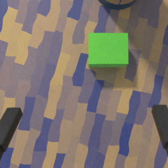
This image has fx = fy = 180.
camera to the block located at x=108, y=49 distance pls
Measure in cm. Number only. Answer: 19.6
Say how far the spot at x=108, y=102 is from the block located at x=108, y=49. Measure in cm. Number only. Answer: 6.8
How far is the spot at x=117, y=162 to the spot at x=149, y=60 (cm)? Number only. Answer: 13.6
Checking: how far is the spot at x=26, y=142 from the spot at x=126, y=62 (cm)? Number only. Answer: 15.4
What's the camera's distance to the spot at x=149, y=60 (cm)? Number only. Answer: 22.6
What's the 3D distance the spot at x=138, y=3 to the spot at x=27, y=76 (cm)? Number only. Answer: 16.8
